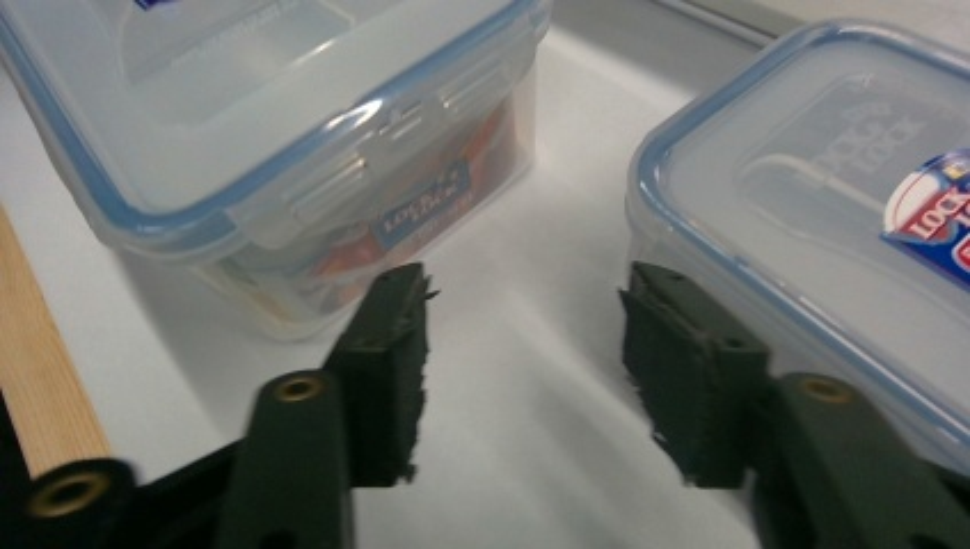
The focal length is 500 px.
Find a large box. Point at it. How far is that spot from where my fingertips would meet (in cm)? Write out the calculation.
Where the fingertips would meet: at (523, 303), depth ~ 11.2 cm
Large box: at (284, 147), depth ~ 10.8 cm
Ahead = object depth - fingertip depth = 10.8 - 11.2 = -0.4 cm
Right of the fingertips ~ -5.2 cm
Down from the fingertips ~ -3.4 cm
Total distance = sqrt(ahead**2 + right**2 + down**2) = sqrt((-0.4)**2 + (-5.2)**2 + (-3.4)**2) = 6.2 cm
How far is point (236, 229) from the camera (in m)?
0.103
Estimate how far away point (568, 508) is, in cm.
12.7
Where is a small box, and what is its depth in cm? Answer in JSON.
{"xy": [801, 216], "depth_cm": 10.4}
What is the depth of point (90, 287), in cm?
17.8
